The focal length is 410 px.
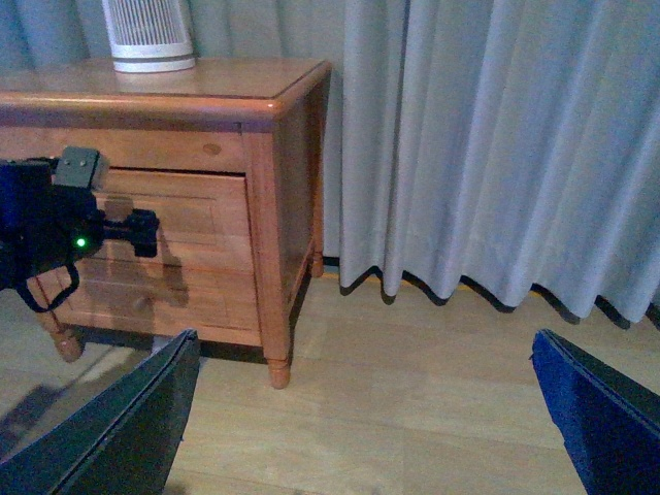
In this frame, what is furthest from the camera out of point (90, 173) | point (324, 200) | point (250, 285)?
point (324, 200)

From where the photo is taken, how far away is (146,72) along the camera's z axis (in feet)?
2.131

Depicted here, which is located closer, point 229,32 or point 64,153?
point 64,153

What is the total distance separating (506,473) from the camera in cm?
62.2

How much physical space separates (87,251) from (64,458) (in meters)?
0.379

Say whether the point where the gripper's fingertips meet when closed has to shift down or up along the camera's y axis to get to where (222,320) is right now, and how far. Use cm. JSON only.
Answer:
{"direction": "down", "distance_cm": 8.5}

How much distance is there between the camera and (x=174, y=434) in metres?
0.088

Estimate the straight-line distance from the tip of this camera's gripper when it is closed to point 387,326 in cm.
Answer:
82.5

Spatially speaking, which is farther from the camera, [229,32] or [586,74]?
[229,32]

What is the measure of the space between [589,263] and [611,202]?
13.0cm

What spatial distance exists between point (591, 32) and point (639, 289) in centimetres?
51.6

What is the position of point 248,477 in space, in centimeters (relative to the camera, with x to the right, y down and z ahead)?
(-12.4, 34.0, 61.5)

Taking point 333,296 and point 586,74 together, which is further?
point 333,296

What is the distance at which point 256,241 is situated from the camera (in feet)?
1.836

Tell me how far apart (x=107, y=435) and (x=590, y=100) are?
0.798 meters

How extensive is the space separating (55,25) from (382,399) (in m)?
0.940

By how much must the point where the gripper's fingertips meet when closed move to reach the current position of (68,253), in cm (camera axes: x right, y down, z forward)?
(-24.5, -2.2, 26.9)

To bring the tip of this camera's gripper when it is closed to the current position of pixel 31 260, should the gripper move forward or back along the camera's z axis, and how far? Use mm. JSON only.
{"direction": "forward", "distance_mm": 231}

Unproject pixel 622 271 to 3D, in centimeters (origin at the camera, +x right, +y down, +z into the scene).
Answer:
(60.9, 4.0, 84.8)

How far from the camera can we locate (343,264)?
37.62 inches

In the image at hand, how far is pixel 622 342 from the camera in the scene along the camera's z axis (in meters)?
0.854

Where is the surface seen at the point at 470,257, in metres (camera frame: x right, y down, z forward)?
(0.322, 0.011, 0.939)

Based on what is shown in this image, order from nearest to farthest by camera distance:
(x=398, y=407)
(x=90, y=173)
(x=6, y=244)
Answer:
(x=6, y=244), (x=90, y=173), (x=398, y=407)

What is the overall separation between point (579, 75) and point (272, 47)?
1.768ft

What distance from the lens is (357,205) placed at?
0.877 meters

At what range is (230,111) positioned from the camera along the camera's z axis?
0.457m

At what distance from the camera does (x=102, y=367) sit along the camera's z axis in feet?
2.619
